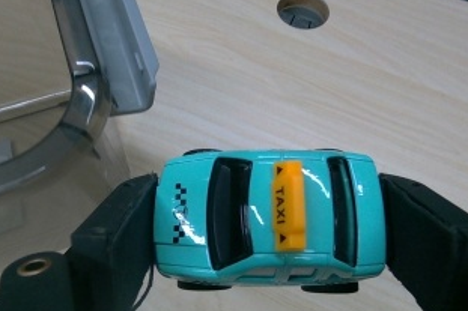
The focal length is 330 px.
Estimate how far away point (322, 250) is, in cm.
7.2
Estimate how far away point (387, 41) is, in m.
0.30
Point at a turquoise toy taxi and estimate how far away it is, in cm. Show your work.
Location: (268, 218)
Opposite edges: (155, 217), (384, 217)
Span in pixels = 384 − 155 = 229 px
Actual span ≈ 5.4 cm
Distance = focal length × actual span ÷ span in pixels = 330 × 5.4 ÷ 229 = 7.8 cm
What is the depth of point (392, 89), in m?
0.28
